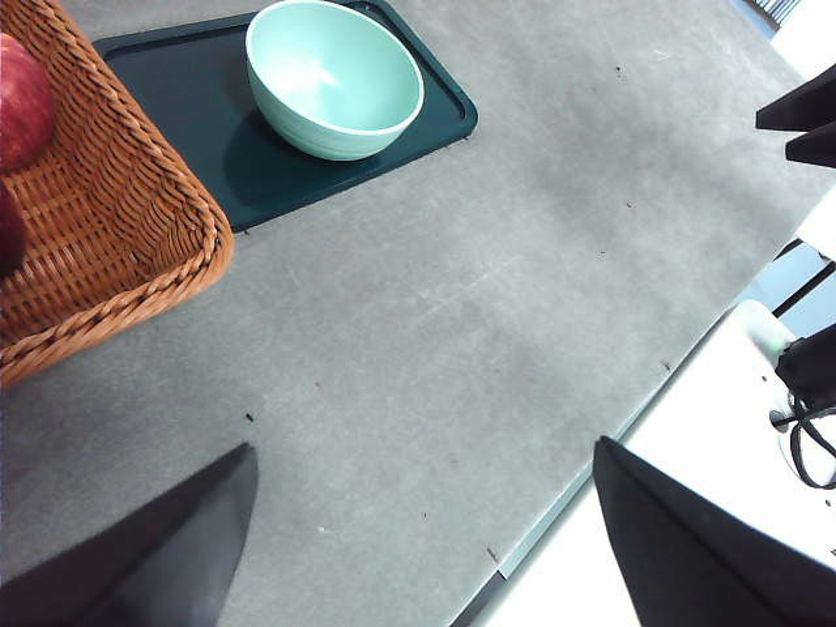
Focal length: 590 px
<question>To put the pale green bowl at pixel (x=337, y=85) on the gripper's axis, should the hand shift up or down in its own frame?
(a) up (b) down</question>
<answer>a</answer>
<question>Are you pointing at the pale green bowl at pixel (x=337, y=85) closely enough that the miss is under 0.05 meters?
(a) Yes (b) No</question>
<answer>b</answer>
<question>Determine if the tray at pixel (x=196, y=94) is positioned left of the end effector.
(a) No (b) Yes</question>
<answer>b</answer>
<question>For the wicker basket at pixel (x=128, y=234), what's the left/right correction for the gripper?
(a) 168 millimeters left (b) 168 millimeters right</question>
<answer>a</answer>
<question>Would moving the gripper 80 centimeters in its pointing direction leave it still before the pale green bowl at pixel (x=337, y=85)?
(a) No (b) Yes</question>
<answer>a</answer>
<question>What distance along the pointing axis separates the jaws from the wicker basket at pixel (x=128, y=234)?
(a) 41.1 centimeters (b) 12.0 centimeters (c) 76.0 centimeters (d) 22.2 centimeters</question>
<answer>d</answer>
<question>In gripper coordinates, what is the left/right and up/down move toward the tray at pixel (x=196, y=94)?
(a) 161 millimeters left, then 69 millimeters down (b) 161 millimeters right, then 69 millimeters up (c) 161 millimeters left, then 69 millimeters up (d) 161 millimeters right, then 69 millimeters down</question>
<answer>c</answer>
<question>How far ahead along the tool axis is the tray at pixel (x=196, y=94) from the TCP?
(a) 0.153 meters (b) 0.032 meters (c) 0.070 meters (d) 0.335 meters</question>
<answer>d</answer>
